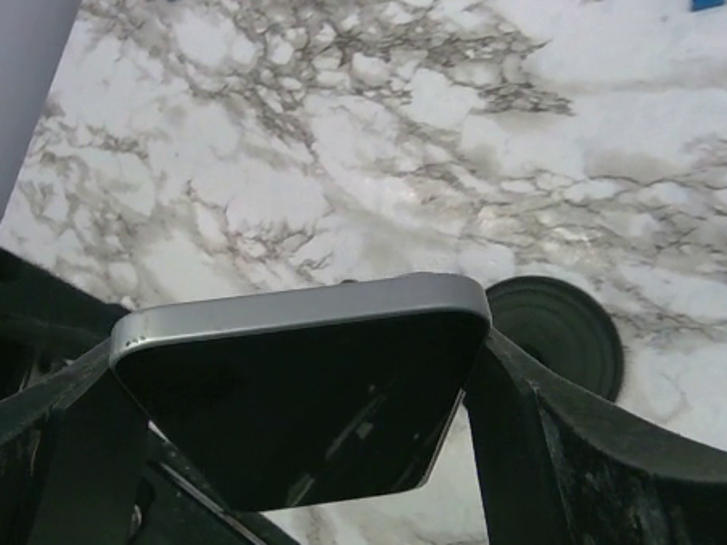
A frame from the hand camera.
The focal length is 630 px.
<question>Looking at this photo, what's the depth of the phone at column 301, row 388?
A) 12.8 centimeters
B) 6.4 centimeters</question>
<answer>A</answer>
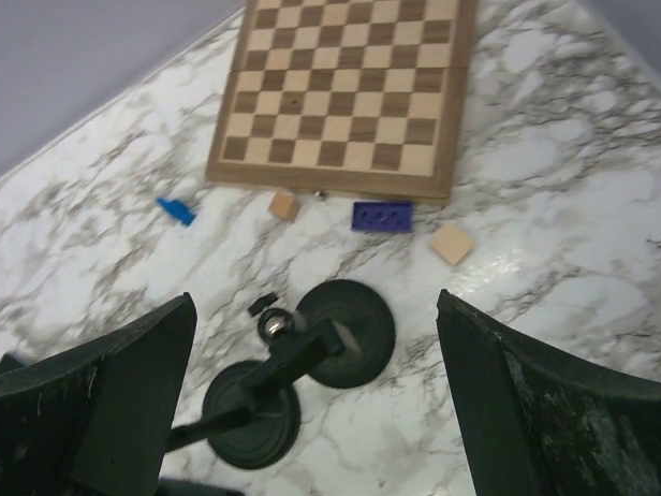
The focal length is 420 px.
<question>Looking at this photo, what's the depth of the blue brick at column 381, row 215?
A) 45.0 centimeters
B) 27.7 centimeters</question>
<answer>A</answer>
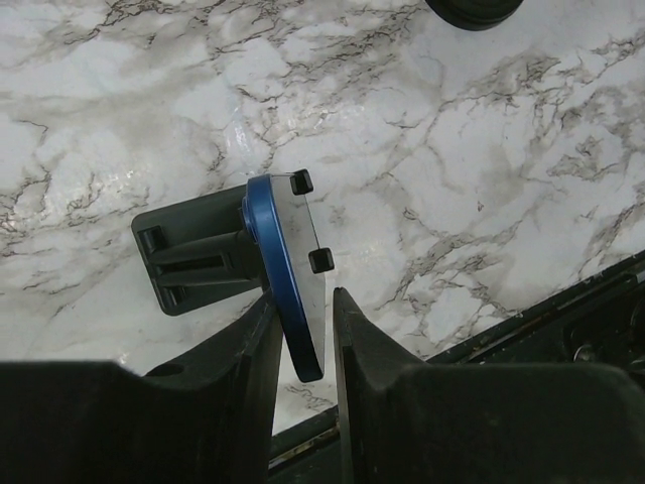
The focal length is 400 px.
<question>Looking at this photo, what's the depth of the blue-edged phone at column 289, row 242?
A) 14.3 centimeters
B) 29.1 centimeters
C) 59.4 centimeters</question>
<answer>A</answer>
